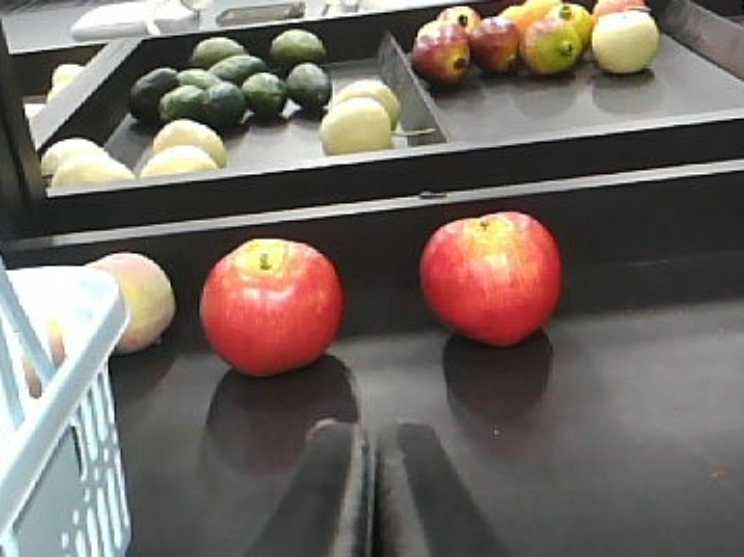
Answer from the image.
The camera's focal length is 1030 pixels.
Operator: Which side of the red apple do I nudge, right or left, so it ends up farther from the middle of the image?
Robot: left
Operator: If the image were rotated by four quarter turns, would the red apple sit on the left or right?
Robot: right
